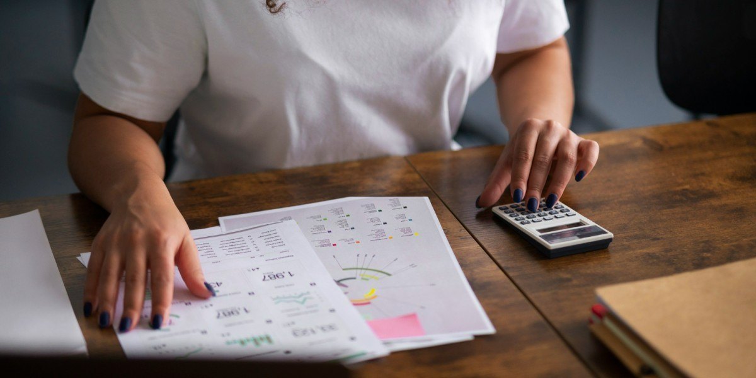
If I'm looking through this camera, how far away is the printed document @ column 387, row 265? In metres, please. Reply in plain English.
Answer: From where the picture was taken, the printed document @ column 387, row 265 is about 0.982 m away.
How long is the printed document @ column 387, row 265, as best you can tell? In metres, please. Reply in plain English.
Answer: At its longest, the printed document @ column 387, row 265 measures roughly 0.282 m.
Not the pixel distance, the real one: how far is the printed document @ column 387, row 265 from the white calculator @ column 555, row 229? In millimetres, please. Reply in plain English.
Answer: The distance from the printed document @ column 387, row 265 to the white calculator @ column 555, row 229 is 180 mm.
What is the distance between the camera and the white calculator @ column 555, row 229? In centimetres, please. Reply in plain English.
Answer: The white calculator @ column 555, row 229 sits 103.2 cm from the camera.
